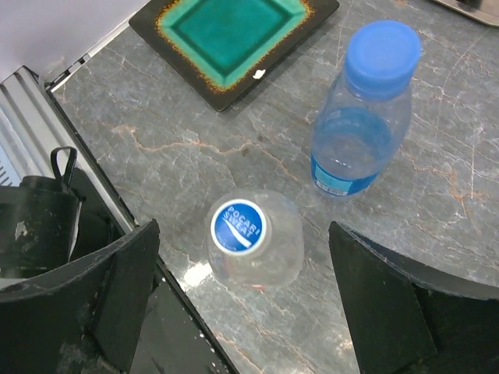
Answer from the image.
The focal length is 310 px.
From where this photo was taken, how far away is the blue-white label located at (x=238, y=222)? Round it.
15 centimeters
